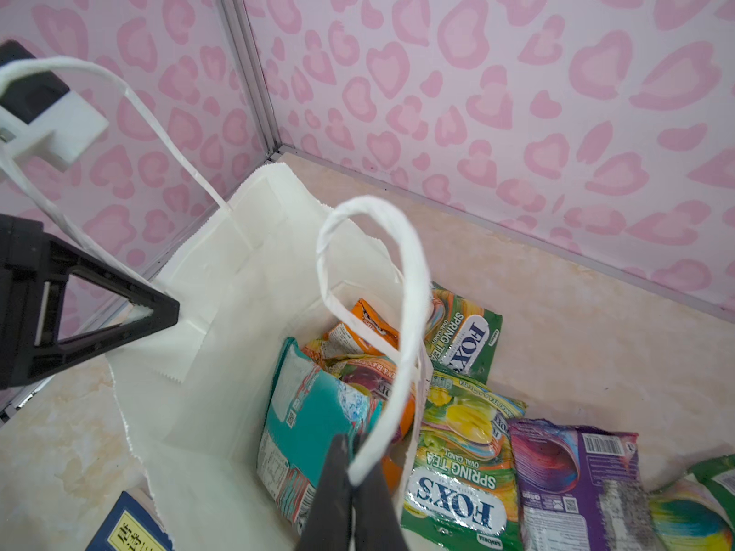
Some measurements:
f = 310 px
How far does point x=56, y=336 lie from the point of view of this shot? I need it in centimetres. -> 13.9 centimetres.
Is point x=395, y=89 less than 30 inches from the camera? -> Yes.
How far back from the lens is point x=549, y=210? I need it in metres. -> 0.511 metres.
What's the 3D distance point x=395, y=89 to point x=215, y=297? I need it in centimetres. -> 43.2 centimetres.
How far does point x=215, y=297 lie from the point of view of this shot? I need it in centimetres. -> 22.5 centimetres.
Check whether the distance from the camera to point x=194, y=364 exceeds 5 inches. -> Yes.
